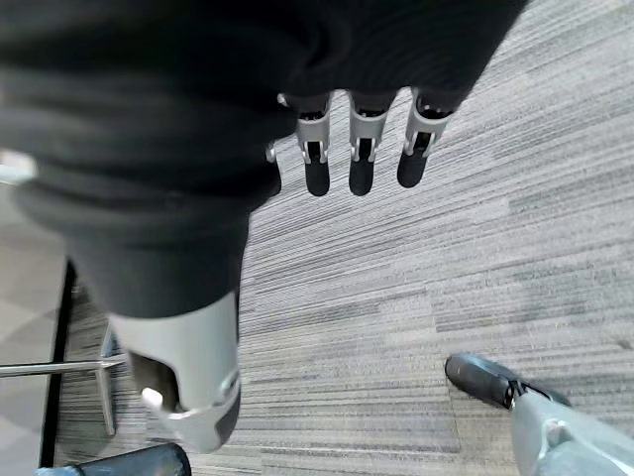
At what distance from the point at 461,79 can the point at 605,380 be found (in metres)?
0.569

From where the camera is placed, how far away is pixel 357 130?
142 millimetres

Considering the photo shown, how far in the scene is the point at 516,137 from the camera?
0.558m

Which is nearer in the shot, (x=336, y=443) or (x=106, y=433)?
(x=336, y=443)

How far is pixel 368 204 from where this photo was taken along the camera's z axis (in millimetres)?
674

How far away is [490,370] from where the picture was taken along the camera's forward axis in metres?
0.497

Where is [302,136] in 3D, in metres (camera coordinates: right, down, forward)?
(0.000, -0.049, 0.132)

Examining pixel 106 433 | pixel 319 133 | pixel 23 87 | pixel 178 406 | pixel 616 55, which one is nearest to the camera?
pixel 23 87

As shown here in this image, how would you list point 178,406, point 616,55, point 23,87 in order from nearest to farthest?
point 23,87
point 178,406
point 616,55

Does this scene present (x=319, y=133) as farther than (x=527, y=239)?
No

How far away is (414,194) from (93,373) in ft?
4.077

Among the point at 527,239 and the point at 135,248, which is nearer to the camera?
the point at 135,248

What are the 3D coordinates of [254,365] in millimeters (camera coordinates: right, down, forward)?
(-114, 267, 741)

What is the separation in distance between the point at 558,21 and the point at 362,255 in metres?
0.559

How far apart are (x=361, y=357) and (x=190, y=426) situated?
56.8cm

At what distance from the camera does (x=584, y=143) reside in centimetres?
50.5

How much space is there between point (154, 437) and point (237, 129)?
1072 millimetres

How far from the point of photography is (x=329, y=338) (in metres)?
0.655

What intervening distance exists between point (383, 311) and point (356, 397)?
17.2 cm

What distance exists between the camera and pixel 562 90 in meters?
0.537

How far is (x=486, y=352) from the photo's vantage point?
51.2 centimetres

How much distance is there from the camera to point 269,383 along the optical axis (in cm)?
70.7

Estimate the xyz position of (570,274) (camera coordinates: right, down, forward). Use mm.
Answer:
(413, 33, 481)
